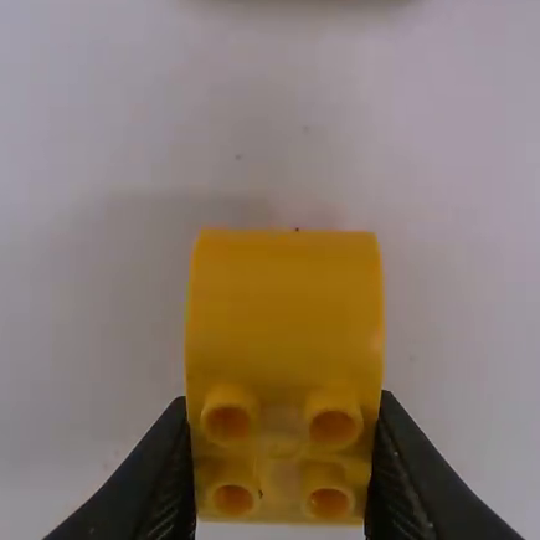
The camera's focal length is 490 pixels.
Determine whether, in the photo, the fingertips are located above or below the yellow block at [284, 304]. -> below
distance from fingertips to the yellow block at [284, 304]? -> 3.0 centimeters
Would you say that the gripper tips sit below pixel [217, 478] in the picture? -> no
